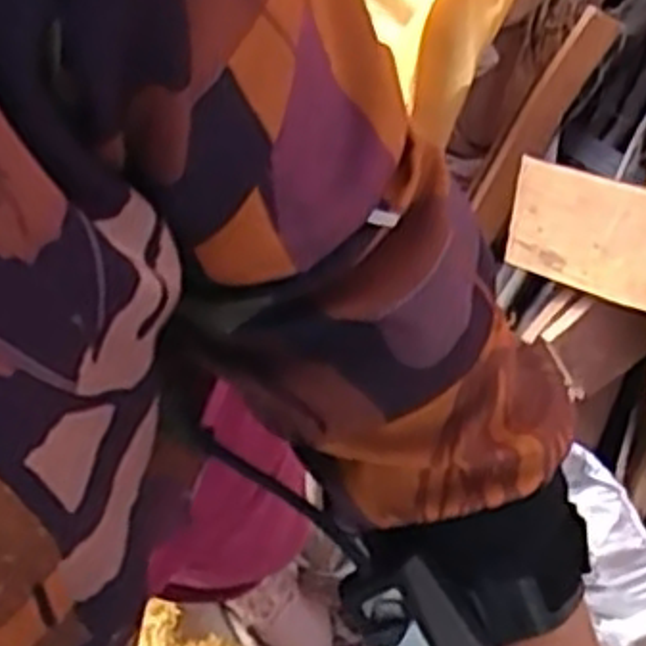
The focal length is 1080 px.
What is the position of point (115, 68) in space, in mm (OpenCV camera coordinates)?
(-42, -53, 235)

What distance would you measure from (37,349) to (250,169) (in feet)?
0.27

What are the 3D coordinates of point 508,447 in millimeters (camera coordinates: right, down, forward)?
(64, 43, 365)

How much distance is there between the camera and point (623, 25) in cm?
113.1

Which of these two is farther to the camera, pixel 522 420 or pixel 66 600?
pixel 522 420

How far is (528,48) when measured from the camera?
45.94 inches

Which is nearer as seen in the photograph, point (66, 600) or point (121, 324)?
point (121, 324)

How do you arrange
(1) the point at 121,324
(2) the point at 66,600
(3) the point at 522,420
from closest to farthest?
(1) the point at 121,324 < (2) the point at 66,600 < (3) the point at 522,420

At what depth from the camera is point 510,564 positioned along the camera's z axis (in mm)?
380

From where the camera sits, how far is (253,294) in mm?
332

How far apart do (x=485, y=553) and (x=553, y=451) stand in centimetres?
4.3

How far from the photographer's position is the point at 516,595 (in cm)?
38.5

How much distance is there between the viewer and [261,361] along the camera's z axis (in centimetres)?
36.8

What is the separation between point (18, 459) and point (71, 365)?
2.3 centimetres

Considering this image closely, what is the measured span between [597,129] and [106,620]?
0.96 m

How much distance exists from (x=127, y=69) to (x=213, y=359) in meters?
0.15

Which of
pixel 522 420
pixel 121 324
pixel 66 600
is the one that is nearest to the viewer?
pixel 121 324

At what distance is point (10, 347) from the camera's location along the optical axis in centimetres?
23.3

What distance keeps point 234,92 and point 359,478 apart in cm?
15.6

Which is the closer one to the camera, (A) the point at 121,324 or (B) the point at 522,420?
(A) the point at 121,324

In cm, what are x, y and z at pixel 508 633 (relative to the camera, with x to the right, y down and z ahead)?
(6.8, 11.3, 38.9)

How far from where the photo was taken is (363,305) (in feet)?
1.10

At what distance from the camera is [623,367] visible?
1.10 m
